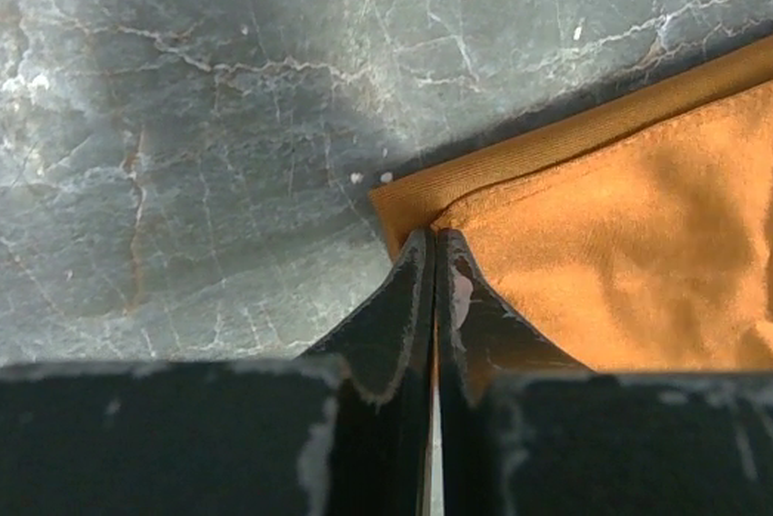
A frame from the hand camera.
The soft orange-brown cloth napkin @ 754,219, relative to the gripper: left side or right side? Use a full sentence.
Relative to my fingers, the soft orange-brown cloth napkin @ 754,219 is on my right.
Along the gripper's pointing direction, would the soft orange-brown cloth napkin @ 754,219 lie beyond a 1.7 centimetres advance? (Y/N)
Y
